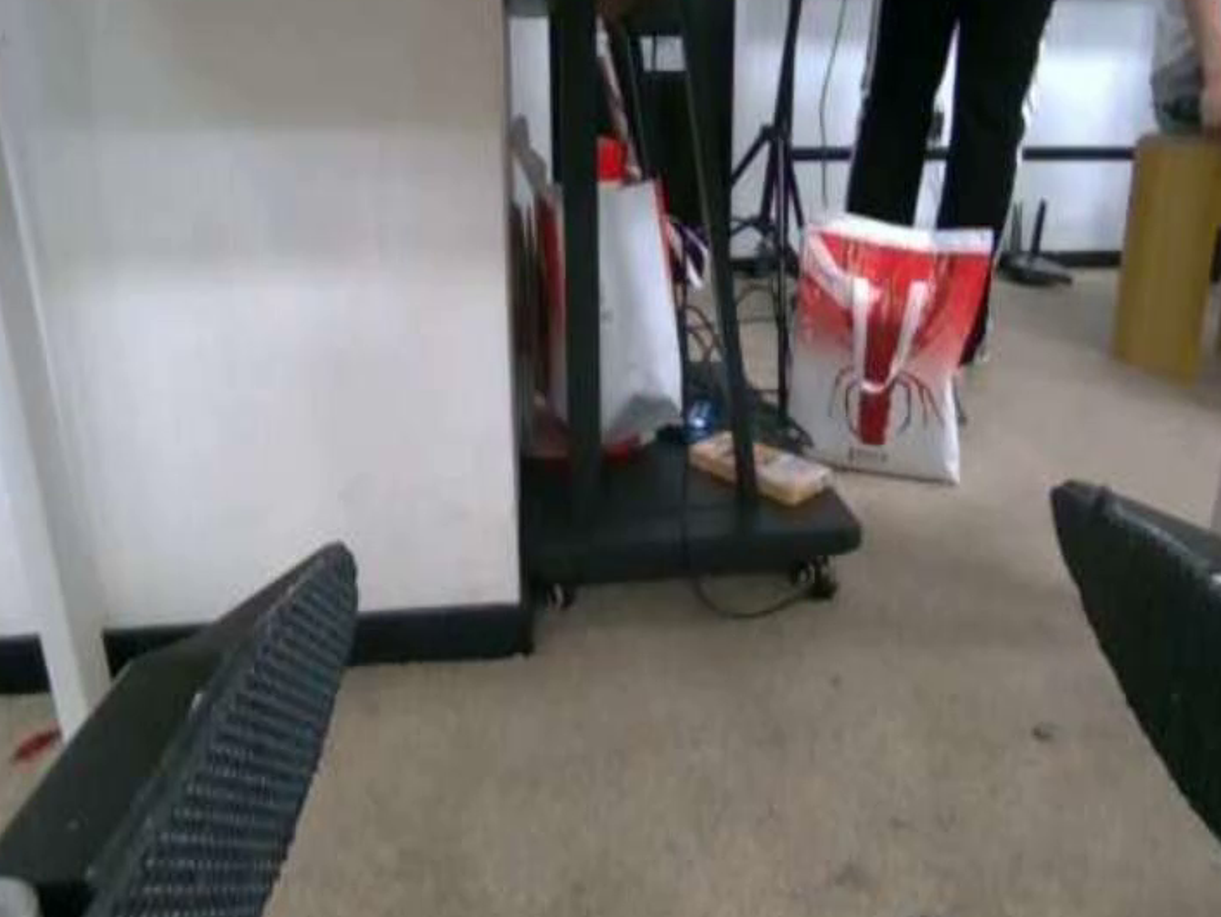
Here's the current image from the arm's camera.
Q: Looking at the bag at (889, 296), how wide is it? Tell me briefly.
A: Width-wise, the bag at (889, 296) comes in at 0.8 ft.
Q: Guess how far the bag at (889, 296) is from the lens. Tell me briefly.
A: The distance between the lens and the bag at (889, 296) is 4.2 ft.
